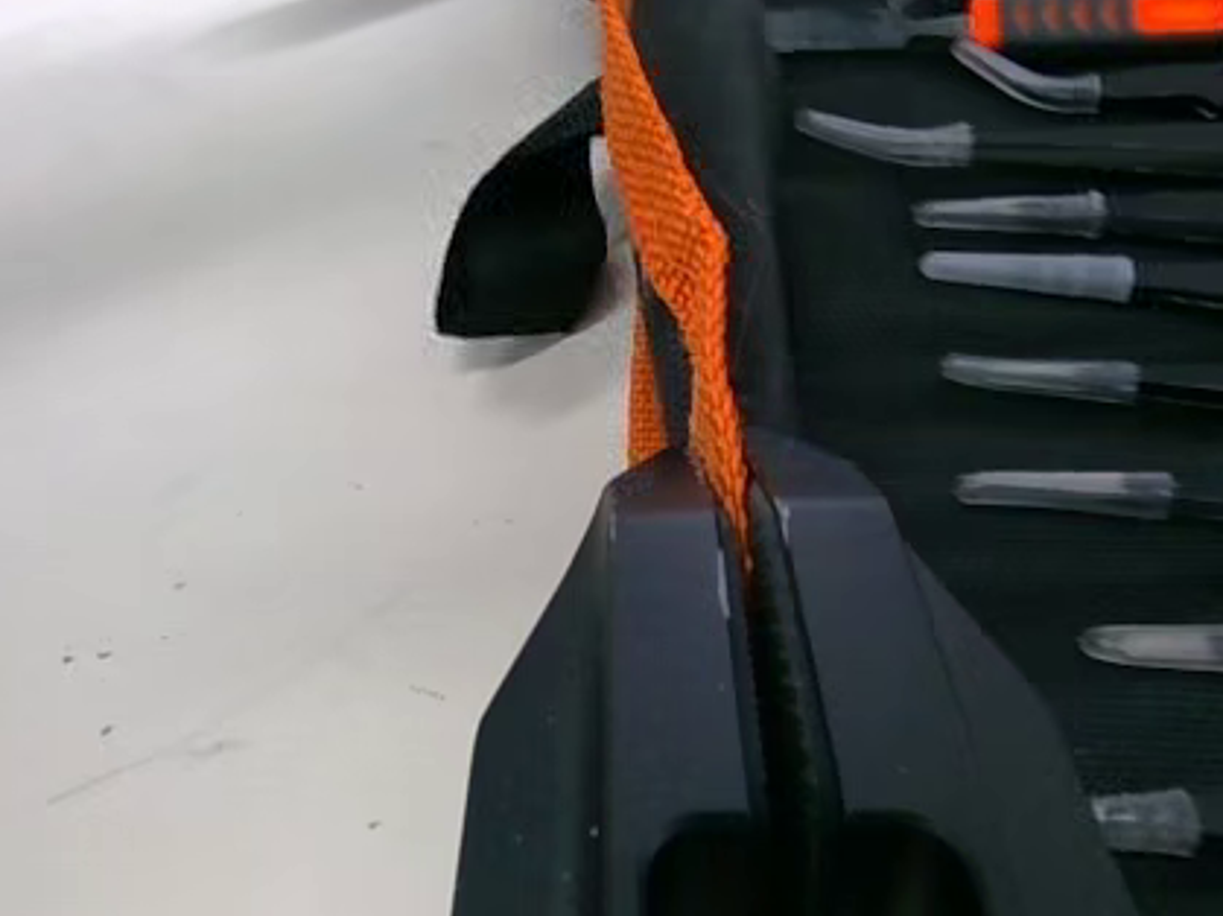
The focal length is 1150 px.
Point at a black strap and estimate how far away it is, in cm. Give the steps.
Location: (526, 255)
Endpoints: (462, 210), (596, 210)
Apparent size = 596 - 462 = 134 px
Real size ≈ 1.9 cm
Distance from the camera = focal length · real size / apparent size = 1150 · 1.9 / 134 = 16.3 cm
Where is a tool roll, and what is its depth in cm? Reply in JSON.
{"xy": [1078, 132], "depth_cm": 16.7}
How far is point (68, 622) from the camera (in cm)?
14.5
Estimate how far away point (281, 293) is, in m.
0.179
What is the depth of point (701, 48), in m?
0.151
